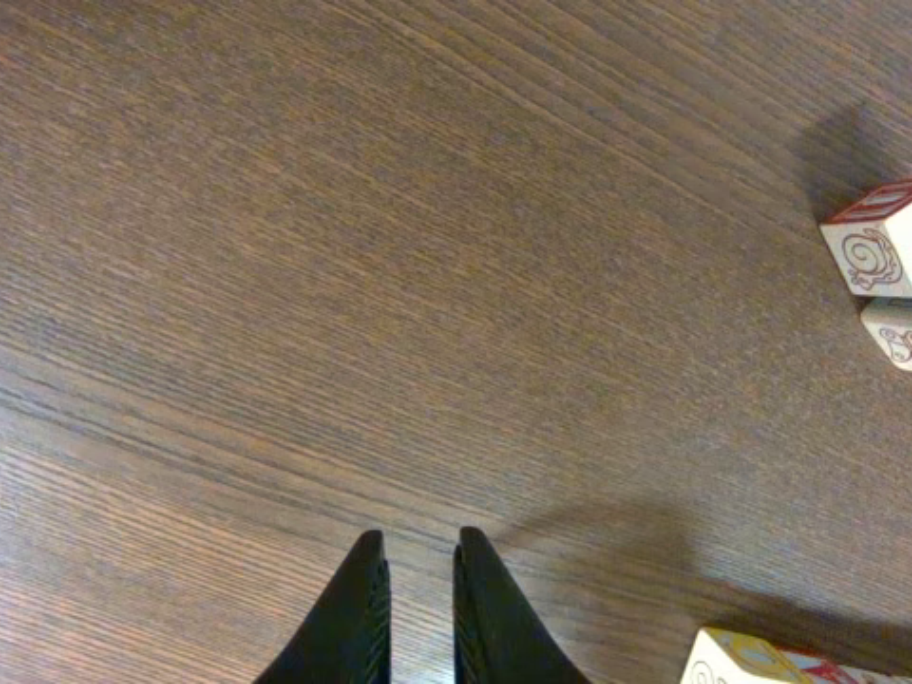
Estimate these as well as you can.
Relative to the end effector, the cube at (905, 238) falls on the right.
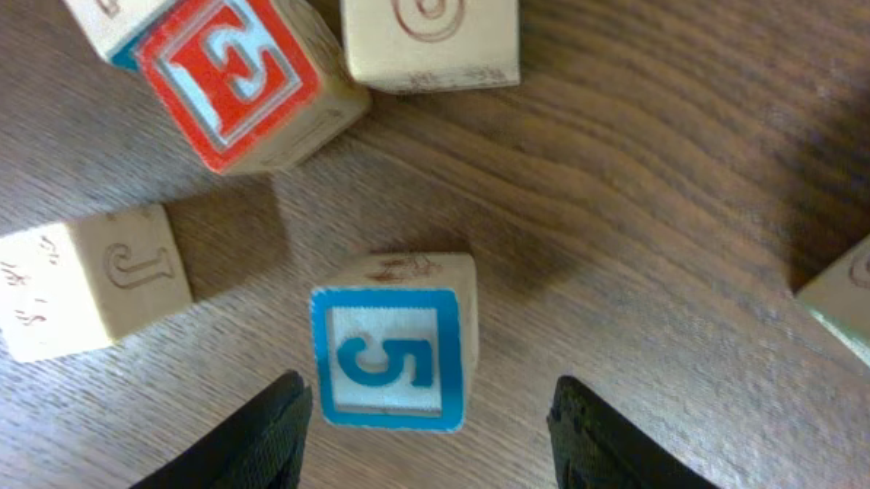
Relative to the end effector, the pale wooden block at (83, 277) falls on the left.
